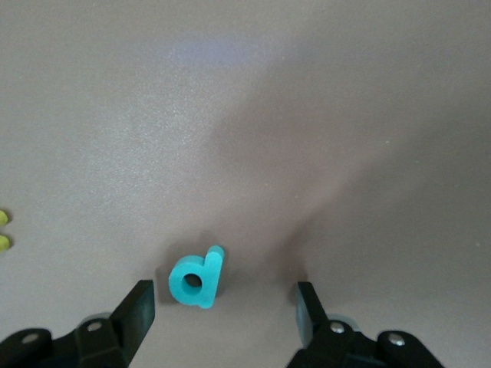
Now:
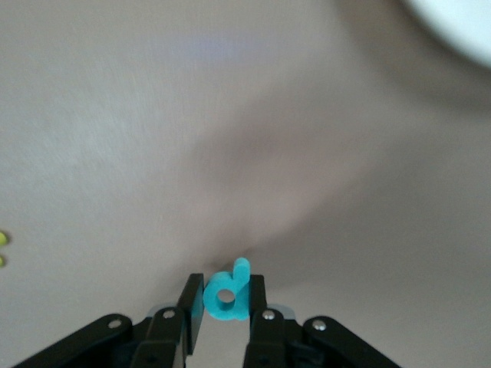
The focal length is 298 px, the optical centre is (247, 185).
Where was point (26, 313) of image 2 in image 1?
[44, 294]
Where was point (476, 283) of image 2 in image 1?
out of view
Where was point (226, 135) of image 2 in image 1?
[211, 46]
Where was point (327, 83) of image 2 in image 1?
out of view
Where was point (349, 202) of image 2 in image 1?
[381, 99]
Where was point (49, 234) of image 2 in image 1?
[47, 204]
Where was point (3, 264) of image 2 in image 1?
[9, 246]
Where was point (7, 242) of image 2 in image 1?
[8, 221]
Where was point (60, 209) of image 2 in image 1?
[51, 174]
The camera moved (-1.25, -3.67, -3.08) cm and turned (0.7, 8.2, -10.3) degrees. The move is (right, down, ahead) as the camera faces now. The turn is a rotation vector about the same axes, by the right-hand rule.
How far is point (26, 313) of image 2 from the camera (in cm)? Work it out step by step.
Same point in image 1: (44, 294)
Lens distortion: small
With the camera's turn undone = (44, 294) rotated by (-0.7, -8.2, 10.3) degrees = (-46, 265)
Disparity in x = -46 - 26 = -72 px
Pixels from centre = -46 - 247 = -293 px
Depth = (focal length * move right - pixels from centre * move ahead) / disparity = (298 * (-1.25) - (-293) * (-3.08)) / (-72) = (-372.5 - 902.44) / (-72) = -1274.94 / (-72) = 17.7 cm
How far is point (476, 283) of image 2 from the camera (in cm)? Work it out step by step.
Same point in image 1: out of view, so can't triangulate
Estimated depth: about 17.8 cm
